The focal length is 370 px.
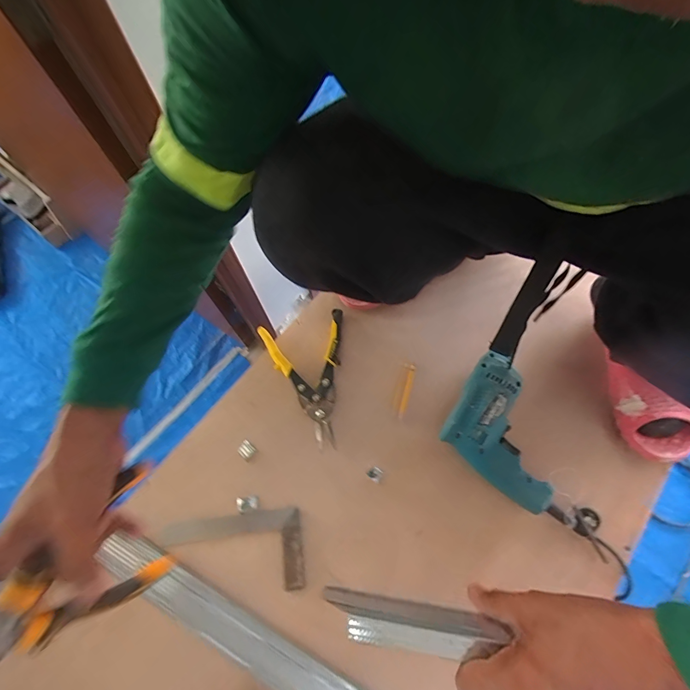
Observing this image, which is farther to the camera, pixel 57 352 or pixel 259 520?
pixel 57 352

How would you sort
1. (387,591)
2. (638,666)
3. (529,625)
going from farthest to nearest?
(387,591)
(529,625)
(638,666)

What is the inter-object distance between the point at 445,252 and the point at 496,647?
0.33 m

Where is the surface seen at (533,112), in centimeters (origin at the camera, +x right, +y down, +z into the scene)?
(11.4, -14.1, 22.2)

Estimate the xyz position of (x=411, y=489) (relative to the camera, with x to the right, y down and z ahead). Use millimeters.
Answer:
(100, 217, 550)

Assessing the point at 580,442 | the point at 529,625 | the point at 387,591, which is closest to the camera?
the point at 529,625

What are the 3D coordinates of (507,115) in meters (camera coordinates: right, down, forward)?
(0.101, -0.142, 0.227)

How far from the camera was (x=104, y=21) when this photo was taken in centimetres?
50.6

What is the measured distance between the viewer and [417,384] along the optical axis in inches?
23.73

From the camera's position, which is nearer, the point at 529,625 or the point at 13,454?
the point at 529,625

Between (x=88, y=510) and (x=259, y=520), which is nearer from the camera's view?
(x=88, y=510)

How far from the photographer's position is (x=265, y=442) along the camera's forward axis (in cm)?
57.2

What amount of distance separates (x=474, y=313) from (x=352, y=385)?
0.25m

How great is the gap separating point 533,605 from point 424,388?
1.108 ft

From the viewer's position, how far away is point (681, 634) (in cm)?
22.4

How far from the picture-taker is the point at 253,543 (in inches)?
20.42

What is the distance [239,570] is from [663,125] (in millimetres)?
626

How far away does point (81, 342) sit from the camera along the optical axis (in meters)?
0.32

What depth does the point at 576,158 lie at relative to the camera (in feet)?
0.83

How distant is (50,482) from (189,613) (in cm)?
29.4

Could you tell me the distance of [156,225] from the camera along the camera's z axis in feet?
1.13

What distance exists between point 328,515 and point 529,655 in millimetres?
313

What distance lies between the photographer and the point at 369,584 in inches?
19.51
